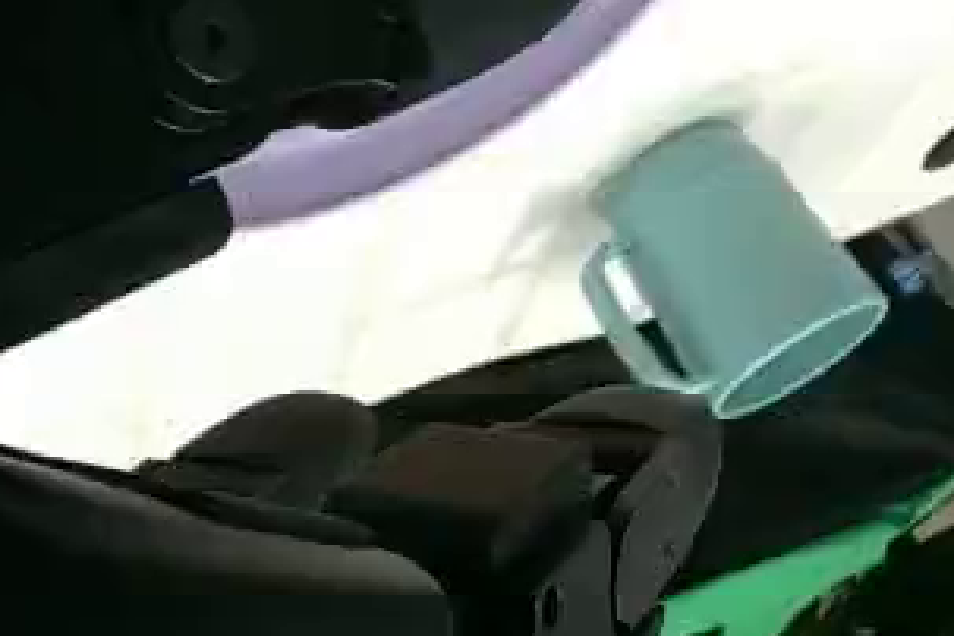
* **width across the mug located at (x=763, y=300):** 0.09m
